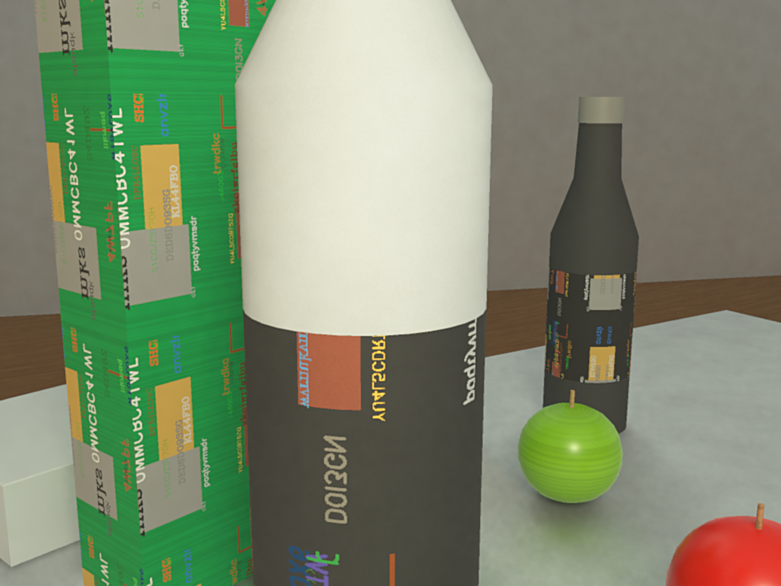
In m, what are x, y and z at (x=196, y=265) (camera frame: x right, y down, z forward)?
(-0.083, -0.012, 0.364)

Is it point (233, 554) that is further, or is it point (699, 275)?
point (699, 275)

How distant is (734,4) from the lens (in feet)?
13.476

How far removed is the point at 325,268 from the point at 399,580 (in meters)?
0.110

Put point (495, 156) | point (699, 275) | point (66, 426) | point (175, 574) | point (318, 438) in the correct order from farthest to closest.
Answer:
point (699, 275), point (495, 156), point (66, 426), point (175, 574), point (318, 438)

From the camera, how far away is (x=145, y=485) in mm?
360

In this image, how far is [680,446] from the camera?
57.5 centimetres

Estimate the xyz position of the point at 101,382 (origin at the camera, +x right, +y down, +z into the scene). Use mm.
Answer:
(-123, 38, 363)

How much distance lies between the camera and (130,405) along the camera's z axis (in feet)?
1.149

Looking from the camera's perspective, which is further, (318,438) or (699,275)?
(699,275)

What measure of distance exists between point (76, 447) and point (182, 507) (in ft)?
0.190

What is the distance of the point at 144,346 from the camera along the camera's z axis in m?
0.350

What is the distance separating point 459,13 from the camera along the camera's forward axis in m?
3.790

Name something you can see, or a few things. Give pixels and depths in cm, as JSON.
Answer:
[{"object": "bottle", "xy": [592, 273], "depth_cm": 56.6}]

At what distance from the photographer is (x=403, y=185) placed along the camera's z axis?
0.850 feet

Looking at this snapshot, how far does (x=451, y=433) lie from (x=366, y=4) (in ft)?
0.461

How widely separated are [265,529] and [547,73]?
3890 millimetres

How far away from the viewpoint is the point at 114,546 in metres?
0.380
